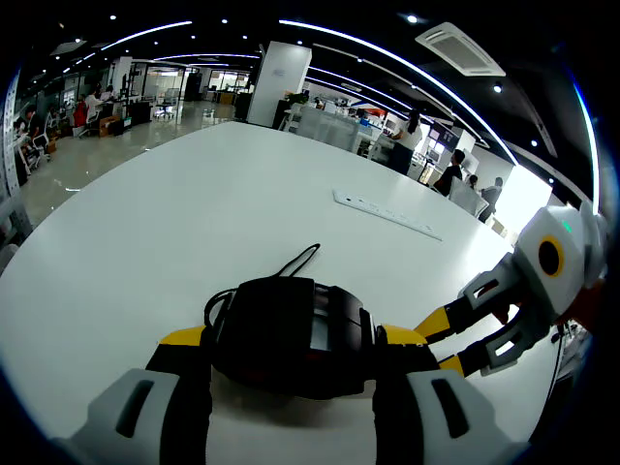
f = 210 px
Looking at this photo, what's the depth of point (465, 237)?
It's roughly 0.53 m from the lens.
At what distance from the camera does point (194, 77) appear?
It's roughly 4.04 m from the lens.
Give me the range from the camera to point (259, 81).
It's about 3.92 m away.
